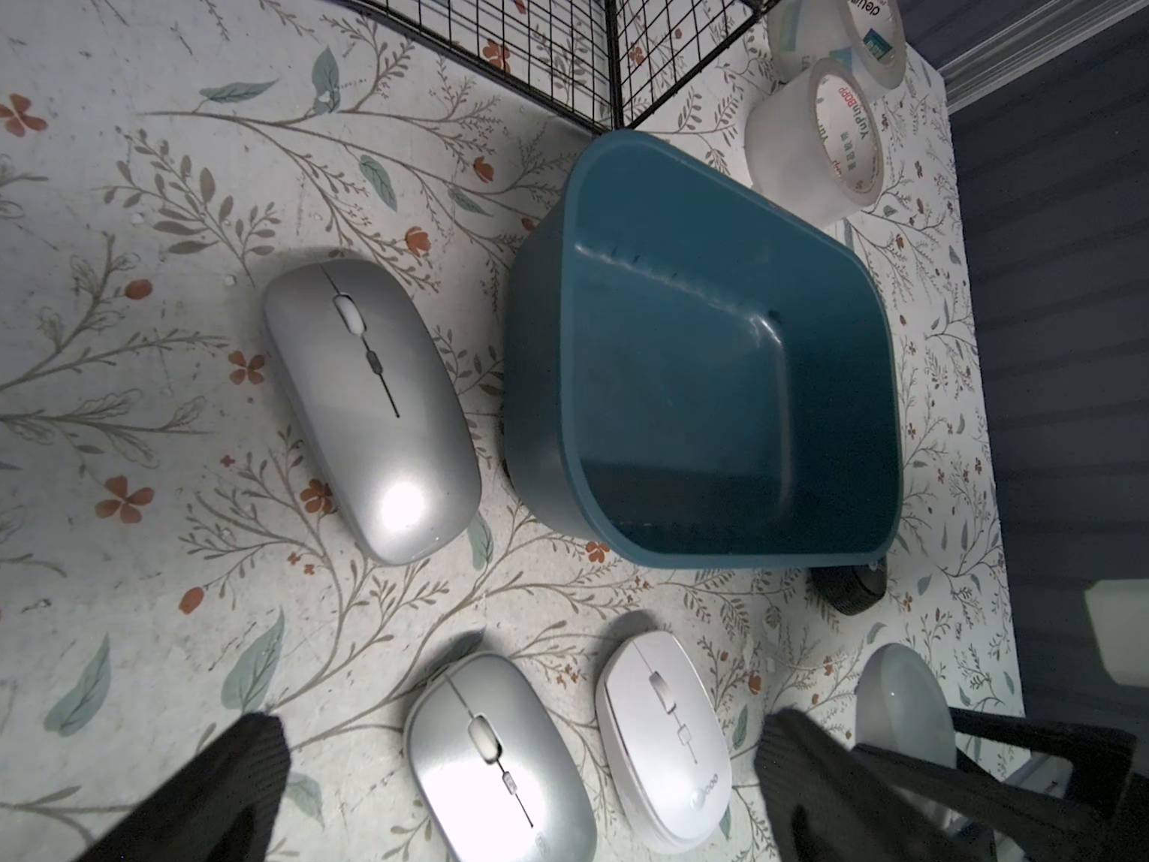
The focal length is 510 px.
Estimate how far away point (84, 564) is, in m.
0.152
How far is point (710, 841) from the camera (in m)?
0.274
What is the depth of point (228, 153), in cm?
18.5
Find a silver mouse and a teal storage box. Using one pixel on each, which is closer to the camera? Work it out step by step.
Silver mouse: pixel (498, 780), depth ≈ 18.9 cm
Teal storage box: pixel (710, 351), depth ≈ 30.8 cm
Depths: 18.9 < 30.8
Answer: silver mouse
